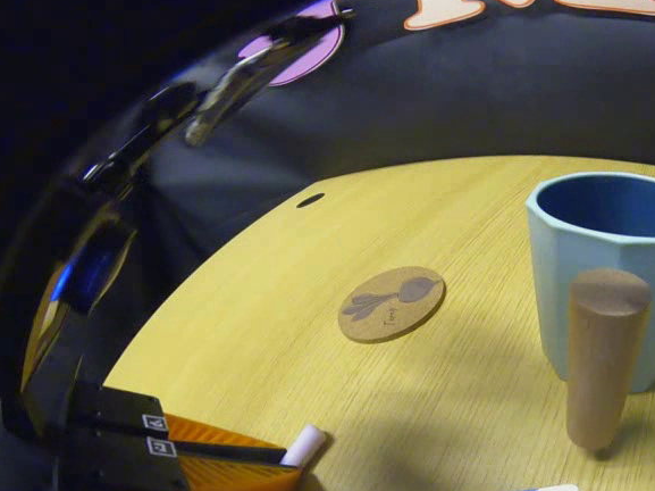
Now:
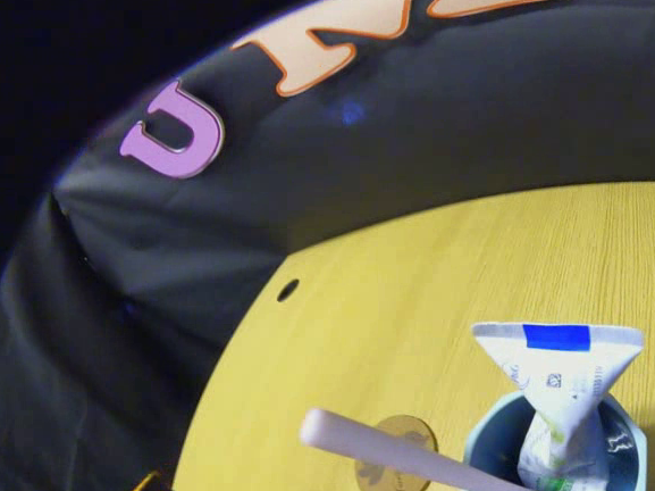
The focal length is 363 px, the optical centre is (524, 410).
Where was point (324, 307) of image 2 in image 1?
[337, 215]
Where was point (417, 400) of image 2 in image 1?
[425, 264]
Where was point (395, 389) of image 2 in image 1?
[402, 259]
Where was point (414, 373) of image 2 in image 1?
[428, 249]
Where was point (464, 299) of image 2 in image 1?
[493, 208]
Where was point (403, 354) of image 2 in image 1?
[419, 237]
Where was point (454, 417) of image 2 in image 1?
[462, 278]
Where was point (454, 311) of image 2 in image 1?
[481, 214]
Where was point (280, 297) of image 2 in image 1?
[301, 204]
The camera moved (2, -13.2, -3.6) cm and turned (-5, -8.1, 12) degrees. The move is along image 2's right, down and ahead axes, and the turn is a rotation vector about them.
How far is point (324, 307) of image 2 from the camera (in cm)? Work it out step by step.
Same point in image 1: (337, 215)
Lens distortion: too large to triangulate
Depth by eye ≈ 43.6 cm
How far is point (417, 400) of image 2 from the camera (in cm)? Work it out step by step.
Same point in image 1: (425, 264)
Lens distortion: too large to triangulate
Depth by eye ≈ 30.6 cm
